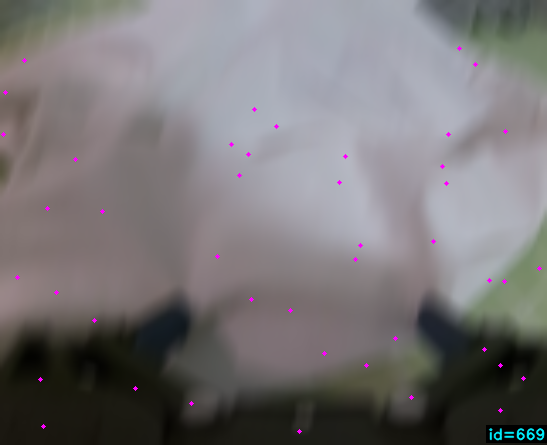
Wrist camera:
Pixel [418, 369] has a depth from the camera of 14.2 centimeters.
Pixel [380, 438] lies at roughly 4.7 centimeters from the camera.
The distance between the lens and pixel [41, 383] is 5.6 centimeters.
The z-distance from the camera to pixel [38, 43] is 35.5 centimeters.
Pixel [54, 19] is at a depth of 39.2 centimeters.
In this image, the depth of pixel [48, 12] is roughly 40.5 centimeters.
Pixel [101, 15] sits 37.1 centimeters from the camera.
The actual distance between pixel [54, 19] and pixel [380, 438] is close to 59.3 centimeters.
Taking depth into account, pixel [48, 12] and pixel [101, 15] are 14.7 centimeters apart.
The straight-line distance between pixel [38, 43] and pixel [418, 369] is 53.4 centimeters.
